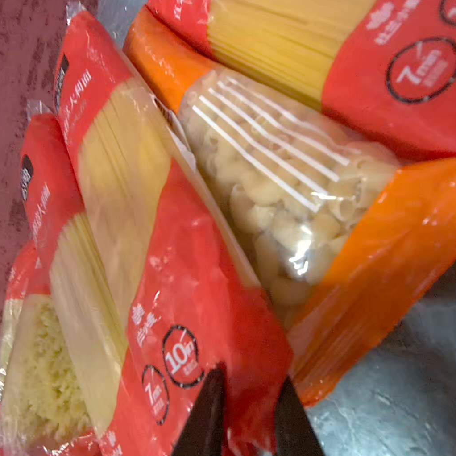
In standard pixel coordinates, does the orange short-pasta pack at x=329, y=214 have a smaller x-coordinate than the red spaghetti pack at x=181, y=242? No
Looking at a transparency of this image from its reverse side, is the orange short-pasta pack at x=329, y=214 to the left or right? Left
